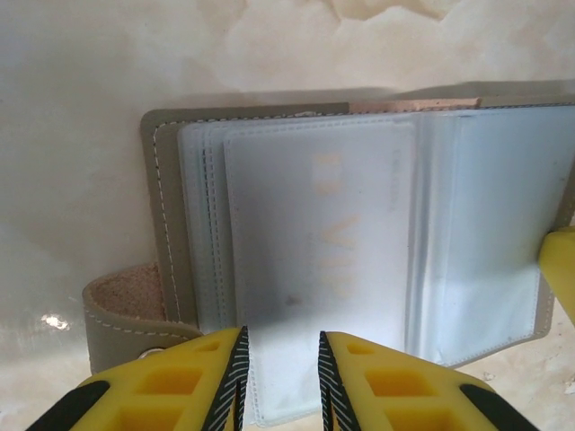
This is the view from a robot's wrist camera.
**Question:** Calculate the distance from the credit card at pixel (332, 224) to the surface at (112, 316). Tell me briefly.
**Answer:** They're about 6.3cm apart.

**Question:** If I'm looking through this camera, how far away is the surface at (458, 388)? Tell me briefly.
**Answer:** The camera is 6.3cm from the surface at (458, 388).

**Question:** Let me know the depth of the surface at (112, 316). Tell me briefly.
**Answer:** That's 8.5cm.

